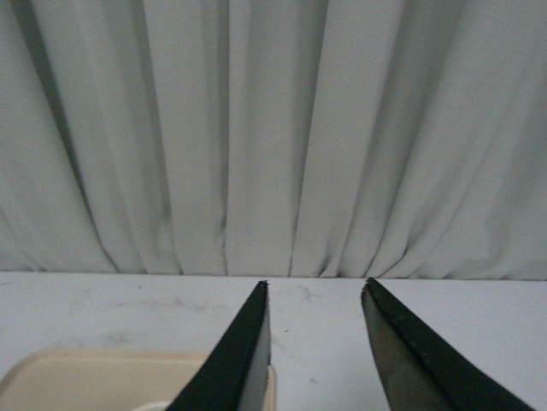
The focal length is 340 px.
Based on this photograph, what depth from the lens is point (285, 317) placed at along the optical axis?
479mm

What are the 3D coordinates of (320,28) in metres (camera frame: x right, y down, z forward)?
(0.046, -0.176, 0.330)

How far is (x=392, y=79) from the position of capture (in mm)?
367

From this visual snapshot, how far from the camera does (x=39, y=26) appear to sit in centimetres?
34.0

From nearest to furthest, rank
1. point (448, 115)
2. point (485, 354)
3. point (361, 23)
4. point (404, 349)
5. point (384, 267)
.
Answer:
point (404, 349) → point (361, 23) → point (448, 115) → point (485, 354) → point (384, 267)

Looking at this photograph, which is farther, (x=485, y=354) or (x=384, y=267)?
(x=384, y=267)

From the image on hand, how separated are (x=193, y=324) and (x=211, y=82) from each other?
313mm

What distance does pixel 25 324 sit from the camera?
1.513 ft

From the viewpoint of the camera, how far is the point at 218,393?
60 millimetres

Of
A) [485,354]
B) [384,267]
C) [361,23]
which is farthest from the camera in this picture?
[384,267]

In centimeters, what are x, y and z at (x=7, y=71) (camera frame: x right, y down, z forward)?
(-27.4, -14.2, 34.7)

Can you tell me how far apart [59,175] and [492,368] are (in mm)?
587

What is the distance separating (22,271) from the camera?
0.552 metres

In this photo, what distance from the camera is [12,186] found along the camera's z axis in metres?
0.427

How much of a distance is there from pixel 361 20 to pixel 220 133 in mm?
181

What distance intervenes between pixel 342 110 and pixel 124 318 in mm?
397

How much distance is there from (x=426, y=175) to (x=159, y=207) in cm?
34.3

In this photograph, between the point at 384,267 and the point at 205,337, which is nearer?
the point at 205,337

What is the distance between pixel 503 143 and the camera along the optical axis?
1.288 feet

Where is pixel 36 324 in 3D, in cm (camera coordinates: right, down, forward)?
(-32.6, 15.6, 46.1)

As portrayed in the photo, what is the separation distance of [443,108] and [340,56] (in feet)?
0.413

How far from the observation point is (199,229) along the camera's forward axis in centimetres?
47.0

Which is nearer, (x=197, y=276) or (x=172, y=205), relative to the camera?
(x=172, y=205)
